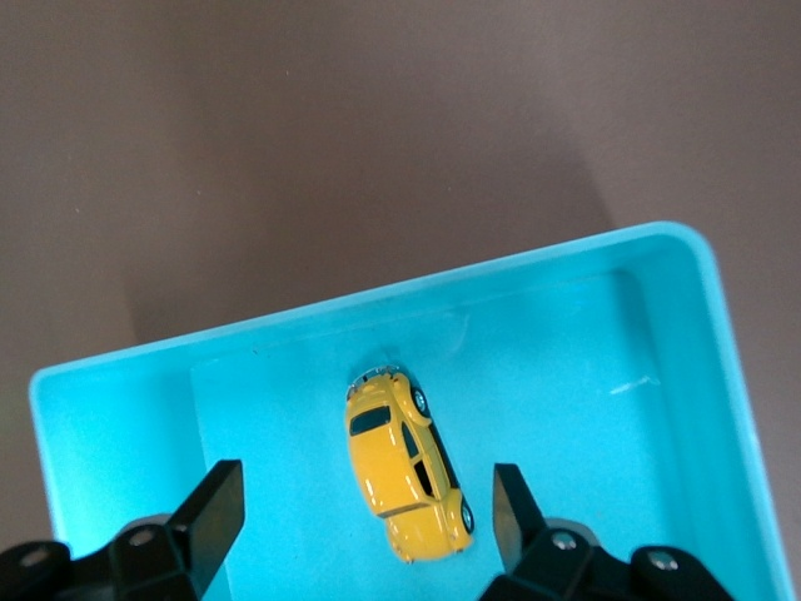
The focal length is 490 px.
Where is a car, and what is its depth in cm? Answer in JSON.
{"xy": [407, 470], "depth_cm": 25.5}
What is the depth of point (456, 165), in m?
0.273
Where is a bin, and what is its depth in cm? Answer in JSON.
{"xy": [377, 302], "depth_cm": 22.9}
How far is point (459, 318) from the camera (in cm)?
27.5
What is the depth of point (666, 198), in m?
0.236
